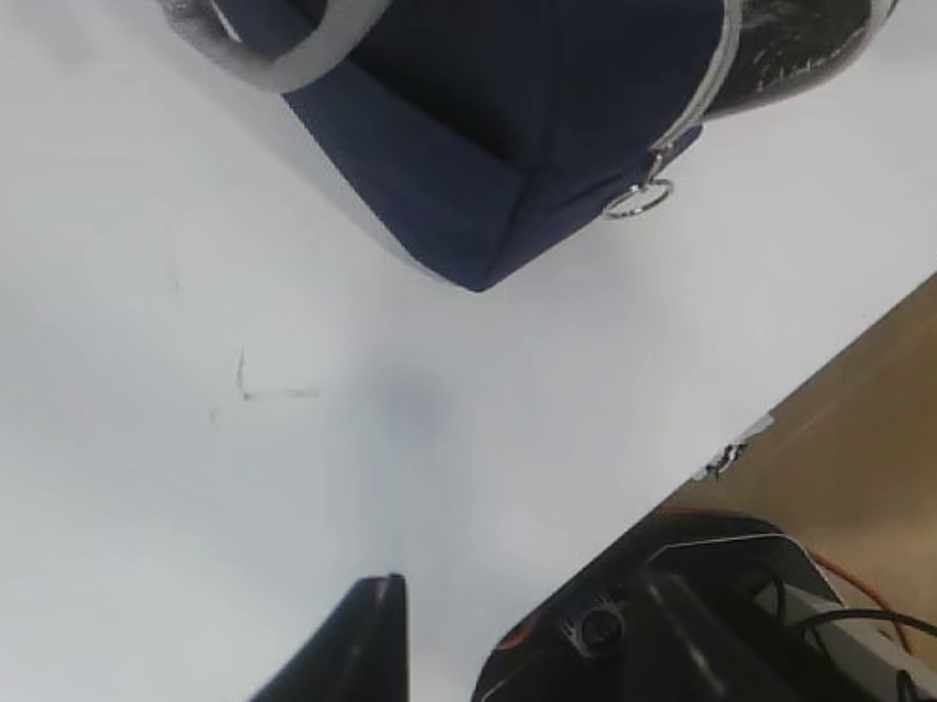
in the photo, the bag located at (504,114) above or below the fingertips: above
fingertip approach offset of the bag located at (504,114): 6.8 in
